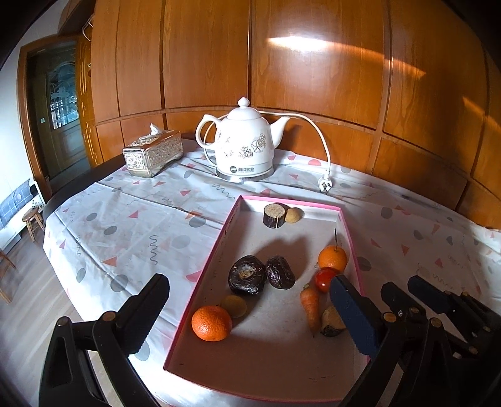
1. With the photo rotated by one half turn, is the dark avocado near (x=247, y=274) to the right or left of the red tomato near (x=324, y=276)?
right
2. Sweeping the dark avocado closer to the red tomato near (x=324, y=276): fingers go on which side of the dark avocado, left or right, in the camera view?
left
